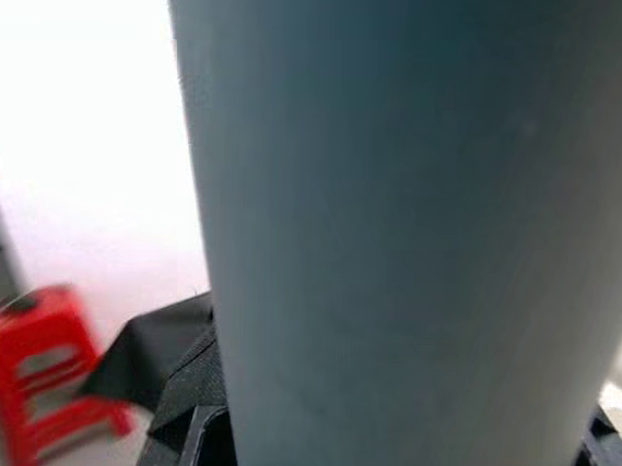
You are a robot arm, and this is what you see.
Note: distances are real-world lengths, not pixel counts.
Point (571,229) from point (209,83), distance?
It comes to 3.9 cm.
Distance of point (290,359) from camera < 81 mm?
yep
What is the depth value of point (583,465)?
Approximately 6.3 cm.
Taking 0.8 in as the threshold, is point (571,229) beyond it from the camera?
yep
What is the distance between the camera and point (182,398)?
I'd estimate 6.6 cm.
